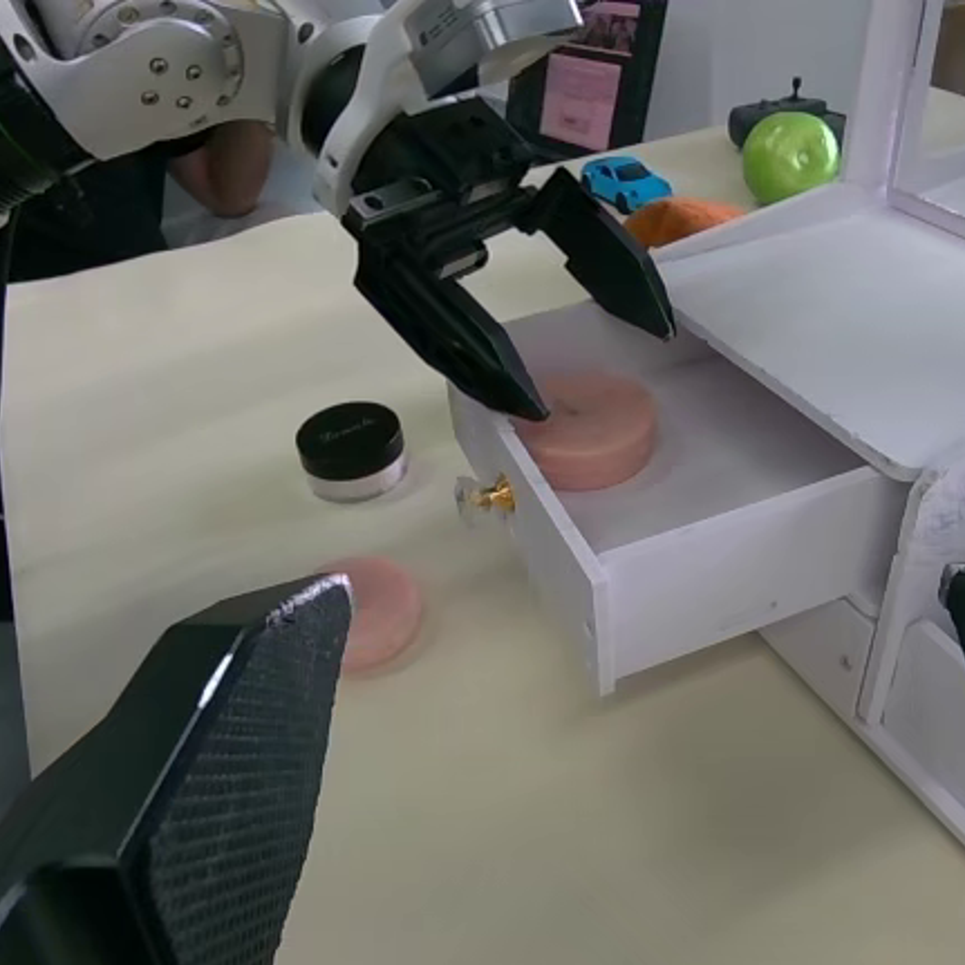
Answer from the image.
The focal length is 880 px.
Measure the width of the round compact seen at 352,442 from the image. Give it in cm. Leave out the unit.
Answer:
5
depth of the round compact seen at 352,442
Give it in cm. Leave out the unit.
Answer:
43
